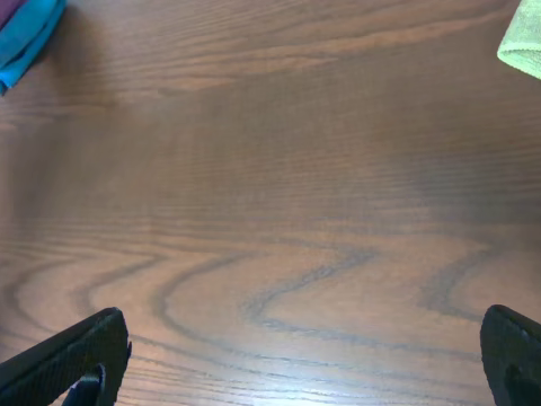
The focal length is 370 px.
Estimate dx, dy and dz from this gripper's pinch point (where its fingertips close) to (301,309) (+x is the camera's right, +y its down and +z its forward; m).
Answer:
(0.017, 0.048, 0.188)

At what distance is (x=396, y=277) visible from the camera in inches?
10.18

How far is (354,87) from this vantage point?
31.8 cm

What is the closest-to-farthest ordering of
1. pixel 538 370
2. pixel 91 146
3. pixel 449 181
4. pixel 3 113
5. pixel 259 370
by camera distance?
pixel 538 370
pixel 449 181
pixel 259 370
pixel 91 146
pixel 3 113

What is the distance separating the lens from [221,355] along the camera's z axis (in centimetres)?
30.0

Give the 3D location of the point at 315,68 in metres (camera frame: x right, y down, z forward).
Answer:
(0.042, -0.127, 0.341)

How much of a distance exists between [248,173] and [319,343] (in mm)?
159

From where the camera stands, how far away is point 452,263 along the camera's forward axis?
0.245 meters

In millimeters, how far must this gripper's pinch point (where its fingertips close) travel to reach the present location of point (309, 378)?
196

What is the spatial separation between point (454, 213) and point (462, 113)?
0.264 feet

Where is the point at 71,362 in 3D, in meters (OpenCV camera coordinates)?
(-0.041, 0.033, 0.080)

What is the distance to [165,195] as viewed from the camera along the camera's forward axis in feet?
1.230

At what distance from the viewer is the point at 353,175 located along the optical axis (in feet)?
0.967

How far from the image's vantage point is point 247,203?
0.331 m

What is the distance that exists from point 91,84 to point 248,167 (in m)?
0.276

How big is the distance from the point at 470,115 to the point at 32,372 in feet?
0.968

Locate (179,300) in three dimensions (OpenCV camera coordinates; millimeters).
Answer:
(-80, 87, 332)

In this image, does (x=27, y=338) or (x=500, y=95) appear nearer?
(x=500, y=95)

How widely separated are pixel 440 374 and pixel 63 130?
48.9 centimetres

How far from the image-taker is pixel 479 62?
0.903 feet

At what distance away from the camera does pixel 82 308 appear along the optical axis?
37.8 centimetres

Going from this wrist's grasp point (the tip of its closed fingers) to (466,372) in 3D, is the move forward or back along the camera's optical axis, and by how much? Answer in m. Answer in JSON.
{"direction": "forward", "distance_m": 0.129}

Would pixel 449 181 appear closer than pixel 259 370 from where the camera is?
Yes

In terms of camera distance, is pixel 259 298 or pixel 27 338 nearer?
pixel 259 298

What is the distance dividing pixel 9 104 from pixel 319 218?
1.659ft

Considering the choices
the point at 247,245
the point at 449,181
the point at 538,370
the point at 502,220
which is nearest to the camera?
the point at 538,370

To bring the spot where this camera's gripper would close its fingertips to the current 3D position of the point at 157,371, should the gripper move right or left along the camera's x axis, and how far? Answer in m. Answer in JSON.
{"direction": "left", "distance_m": 0.104}
